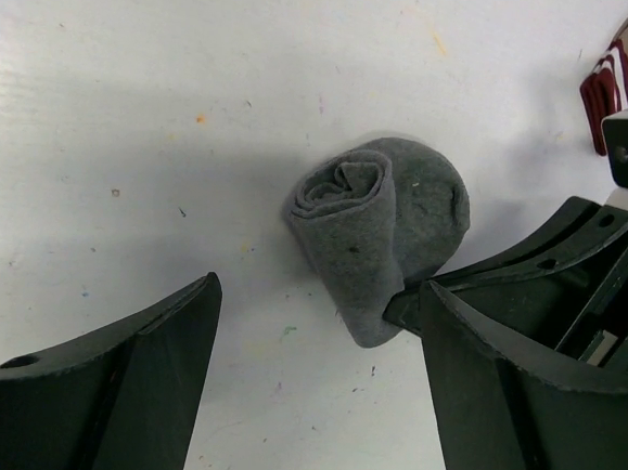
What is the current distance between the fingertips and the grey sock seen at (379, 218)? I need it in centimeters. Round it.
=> 5
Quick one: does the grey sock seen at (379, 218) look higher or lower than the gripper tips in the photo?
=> higher
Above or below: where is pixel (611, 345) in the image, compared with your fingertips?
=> below
